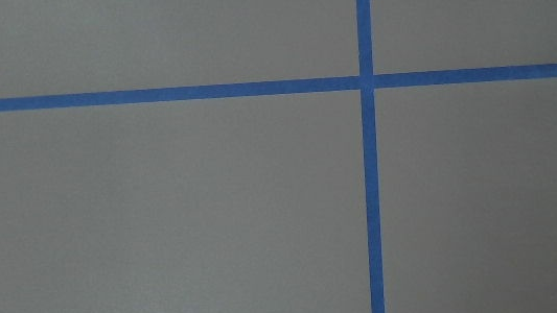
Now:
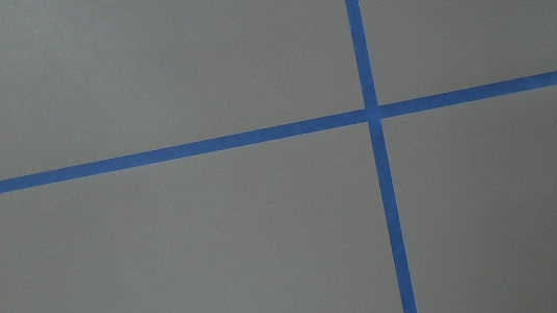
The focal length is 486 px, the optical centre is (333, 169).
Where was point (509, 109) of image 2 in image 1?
[507, 95]
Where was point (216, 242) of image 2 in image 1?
[191, 191]
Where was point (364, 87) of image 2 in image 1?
[361, 53]
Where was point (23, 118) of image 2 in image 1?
[11, 39]
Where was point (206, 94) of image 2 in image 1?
[199, 39]
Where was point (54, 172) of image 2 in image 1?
[37, 99]
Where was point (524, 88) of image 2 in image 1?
[525, 76]
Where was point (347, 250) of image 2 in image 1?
[322, 218]
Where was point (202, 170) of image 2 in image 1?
[185, 117]
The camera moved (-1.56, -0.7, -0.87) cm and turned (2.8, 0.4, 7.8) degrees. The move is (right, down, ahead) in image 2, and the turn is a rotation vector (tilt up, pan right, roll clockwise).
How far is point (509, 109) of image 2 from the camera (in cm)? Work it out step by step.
Match in image 1: (507, 95)
Lens distortion: small
Corrected for the turn = (507, 95) rotated by (-2.8, -0.4, -7.8) degrees = (492, 97)
Parallax in x = 492 − 509 = -17 px
Pixels from centre = 492 − 333 = 159 px
Depth = (focal length × move right − pixels from centre × move ahead) / parallax = (486 × (-1.56) − 159 × (-0.87)) / (-17) = (-758.16 − (-138.33)) / (-17) = -619.83 / (-17) = 36.5 cm
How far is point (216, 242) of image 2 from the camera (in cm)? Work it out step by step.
Match in image 1: (191, 191)
Lens distortion: small
Corrected for the turn = (191, 191) rotated by (-2.8, -0.4, -7.8) degrees = (193, 234)
Parallax in x = 193 − 216 = -23 px
Pixels from centre = 193 − 333 = -140 px
Depth = (focal length × move right − pixels from centre × move ahead) / parallax = (486 × (-1.56) − (-140) × (-0.87)) / (-23) = (-758.16 − 121.8) / (-23) = -879.96 / (-23) = 38.3 cm
